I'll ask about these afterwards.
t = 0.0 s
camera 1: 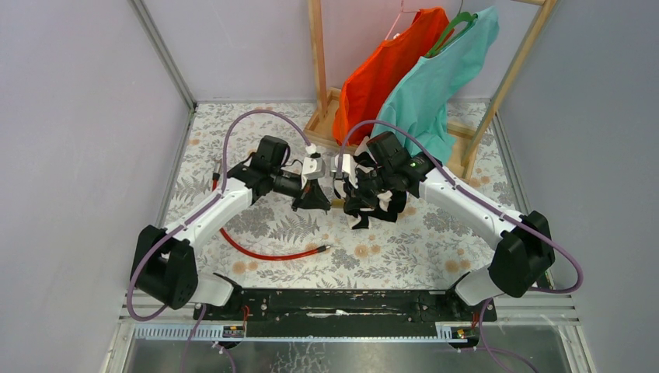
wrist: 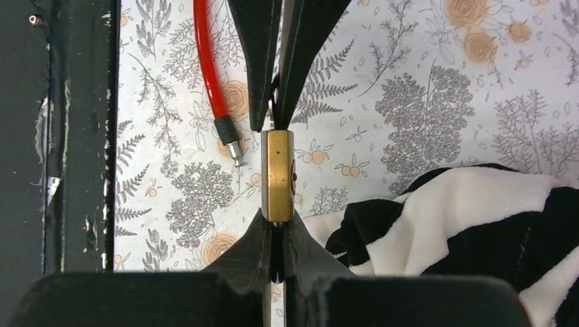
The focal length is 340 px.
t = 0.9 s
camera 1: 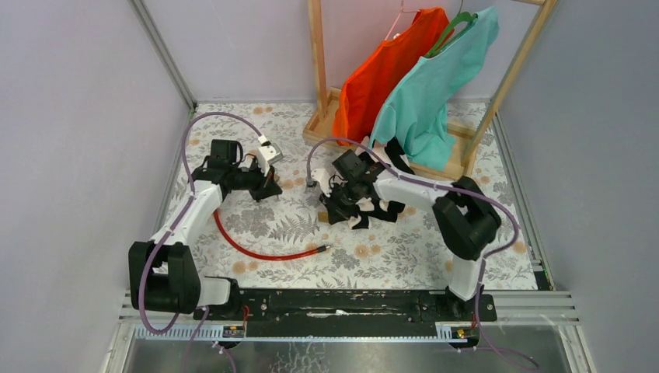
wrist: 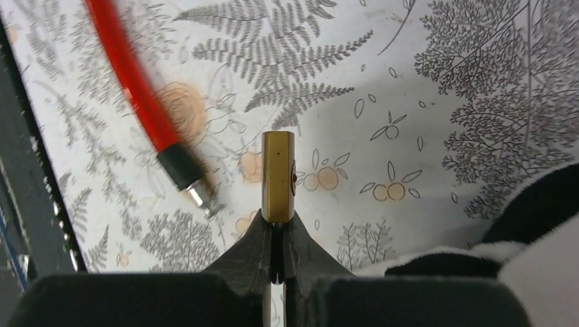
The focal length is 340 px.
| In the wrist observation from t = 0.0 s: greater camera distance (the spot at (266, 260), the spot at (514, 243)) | The spot at (514, 243) |
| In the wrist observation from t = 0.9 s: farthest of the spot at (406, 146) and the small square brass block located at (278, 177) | The spot at (406, 146) |
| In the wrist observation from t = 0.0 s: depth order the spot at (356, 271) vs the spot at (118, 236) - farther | The spot at (118, 236) |
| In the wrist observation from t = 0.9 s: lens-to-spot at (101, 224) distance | 23.6 centimetres |
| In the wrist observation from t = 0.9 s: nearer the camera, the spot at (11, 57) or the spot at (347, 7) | The spot at (347, 7) |
